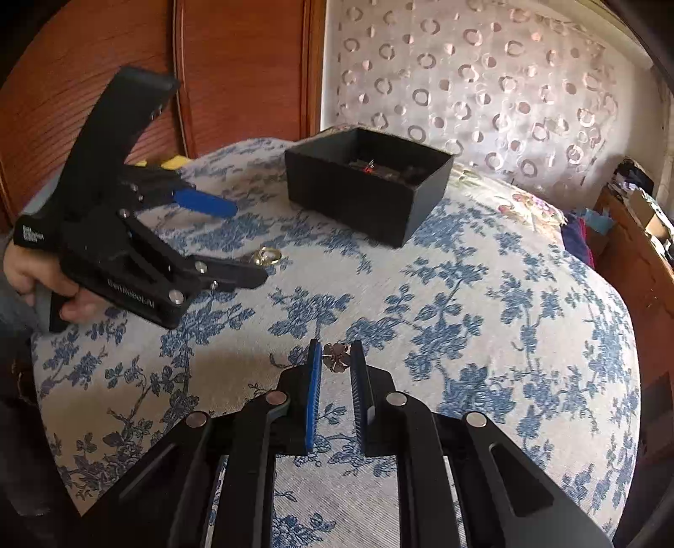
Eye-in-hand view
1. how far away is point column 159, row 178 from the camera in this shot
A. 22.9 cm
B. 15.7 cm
B
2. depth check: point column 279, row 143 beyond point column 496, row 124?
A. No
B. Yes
A
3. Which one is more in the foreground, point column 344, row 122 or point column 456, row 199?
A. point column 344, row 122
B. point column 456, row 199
B
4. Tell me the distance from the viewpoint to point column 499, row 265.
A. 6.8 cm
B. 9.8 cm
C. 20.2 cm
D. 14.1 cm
C
